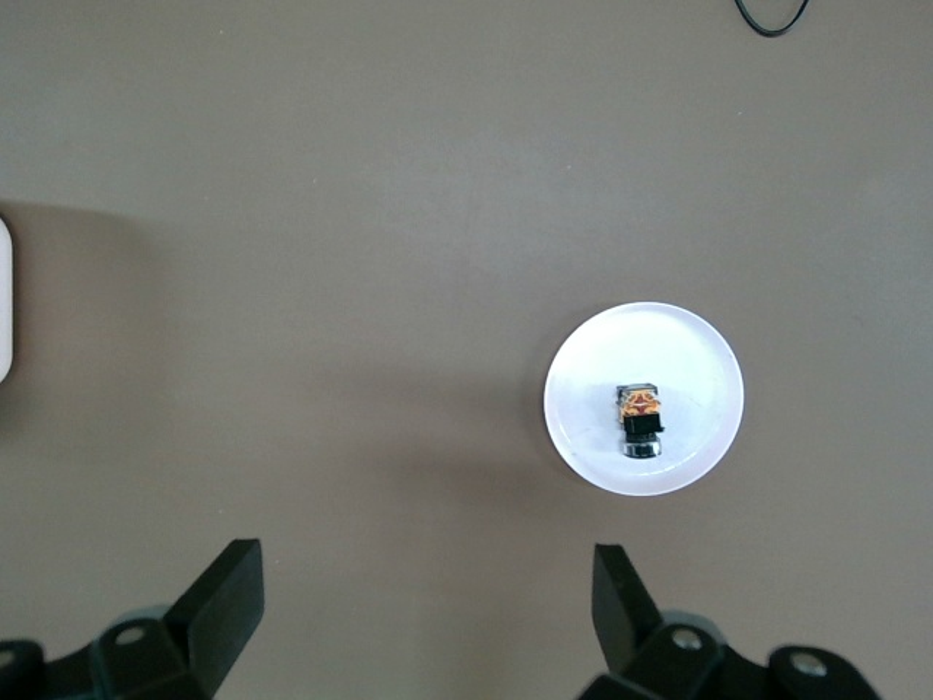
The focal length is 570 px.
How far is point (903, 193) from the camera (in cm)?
51.2
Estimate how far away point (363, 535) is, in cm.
57.7
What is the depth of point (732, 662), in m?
0.104
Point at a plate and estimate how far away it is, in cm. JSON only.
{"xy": [656, 343], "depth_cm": 53.1}
